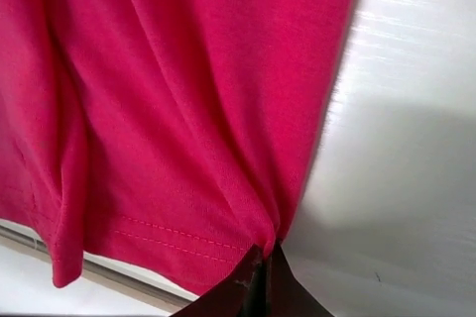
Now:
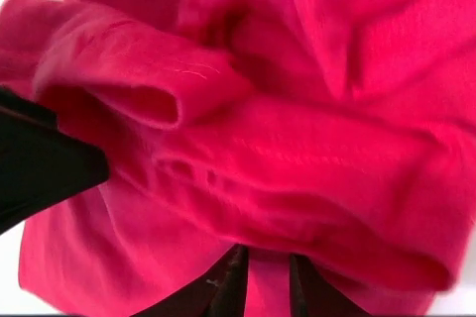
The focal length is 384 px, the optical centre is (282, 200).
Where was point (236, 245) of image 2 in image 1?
moved
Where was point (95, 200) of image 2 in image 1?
out of view
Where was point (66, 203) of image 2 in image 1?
out of view
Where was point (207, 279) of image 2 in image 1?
on the gripper
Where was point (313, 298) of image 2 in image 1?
on the gripper
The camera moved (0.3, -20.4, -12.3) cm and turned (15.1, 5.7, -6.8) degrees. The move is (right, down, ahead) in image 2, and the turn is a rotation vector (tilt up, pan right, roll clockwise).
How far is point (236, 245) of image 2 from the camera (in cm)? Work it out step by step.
Match in image 1: it moved, so can't triangulate
Depth: about 14.0 cm
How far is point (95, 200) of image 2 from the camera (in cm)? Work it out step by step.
Match in image 1: out of view, so can't triangulate
Depth: about 16.9 cm
